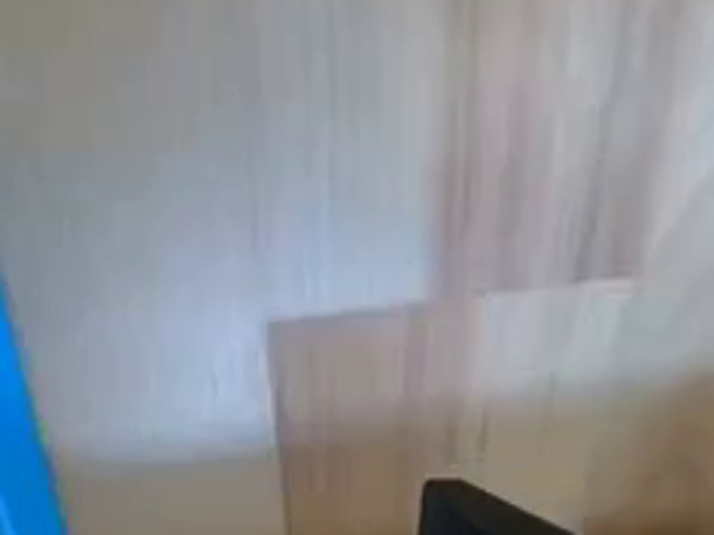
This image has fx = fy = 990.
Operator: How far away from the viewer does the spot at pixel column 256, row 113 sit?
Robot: 11.1 cm.
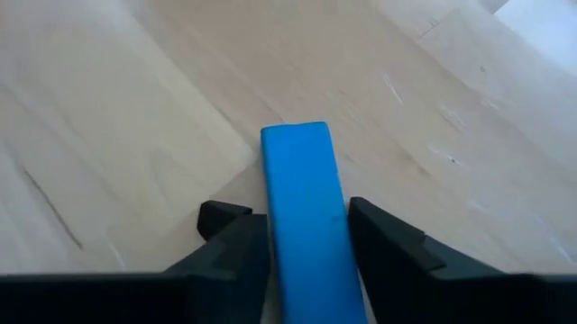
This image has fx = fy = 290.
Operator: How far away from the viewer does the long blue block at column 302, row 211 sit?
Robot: 8.8 cm.
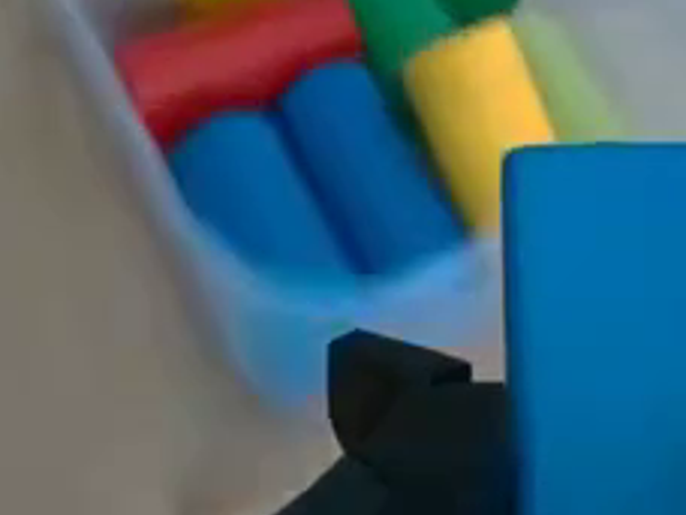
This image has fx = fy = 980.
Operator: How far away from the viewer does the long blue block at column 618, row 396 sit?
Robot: 8.9 cm.
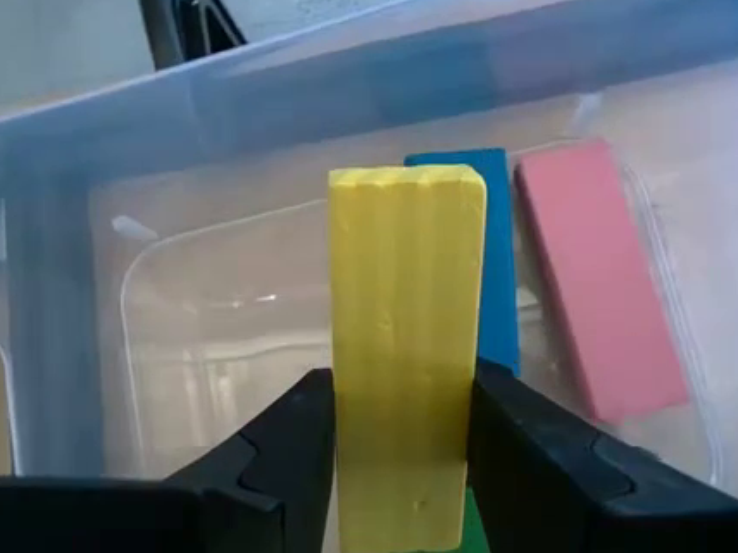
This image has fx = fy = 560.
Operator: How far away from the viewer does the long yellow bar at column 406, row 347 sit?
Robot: 9.2 cm.
